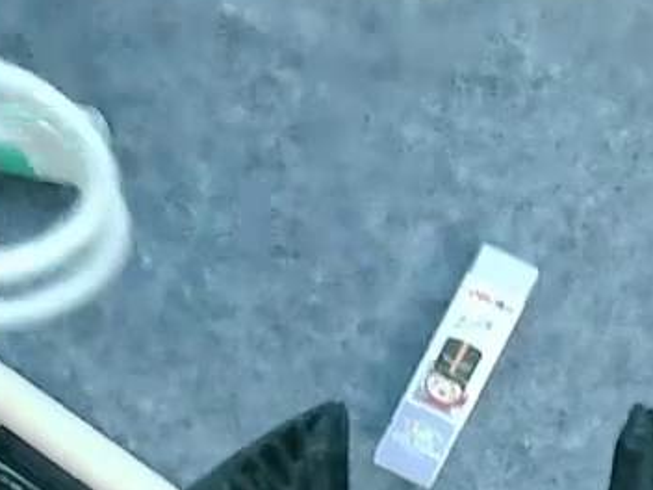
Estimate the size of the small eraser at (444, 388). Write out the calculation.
Physical size ≈ 5.9 cm
Opposite edges: (399, 476), (512, 256)
Apparent size = √((512 − 399)² + (476 − 256)²) = 247 px
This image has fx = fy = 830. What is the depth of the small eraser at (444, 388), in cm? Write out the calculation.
Distance = focal length × physical size / apparent size = 830 × 5.9 / 247 = 19.8 cm
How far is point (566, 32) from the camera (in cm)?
21.6
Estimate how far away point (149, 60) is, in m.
0.220
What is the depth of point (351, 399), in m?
0.215
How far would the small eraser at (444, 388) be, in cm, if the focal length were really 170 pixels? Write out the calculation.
Distance = focal length × physical size / apparent size = 170 × 5.9 / 247 = 4.1 cm
